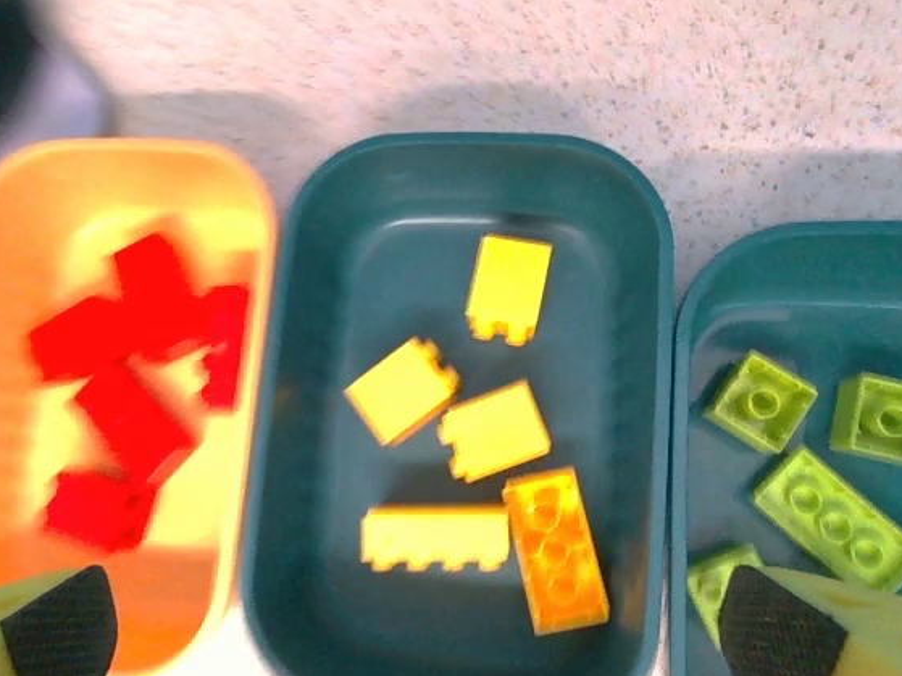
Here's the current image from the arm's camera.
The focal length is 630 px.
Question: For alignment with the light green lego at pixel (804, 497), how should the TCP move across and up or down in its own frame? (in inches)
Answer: Right by 6.8 inches, down by 4.0 inches.

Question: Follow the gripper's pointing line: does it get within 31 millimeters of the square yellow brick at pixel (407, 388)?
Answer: Nope.

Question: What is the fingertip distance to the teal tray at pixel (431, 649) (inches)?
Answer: About 8.9 inches.

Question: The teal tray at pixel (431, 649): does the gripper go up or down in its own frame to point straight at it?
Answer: Down.

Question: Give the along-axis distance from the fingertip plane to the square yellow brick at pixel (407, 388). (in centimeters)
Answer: About 18.7 centimeters.

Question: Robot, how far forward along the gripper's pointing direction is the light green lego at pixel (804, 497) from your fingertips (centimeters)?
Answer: About 15.5 centimeters.

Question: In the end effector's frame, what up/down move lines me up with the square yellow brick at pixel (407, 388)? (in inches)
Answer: Down by 2.5 inches.

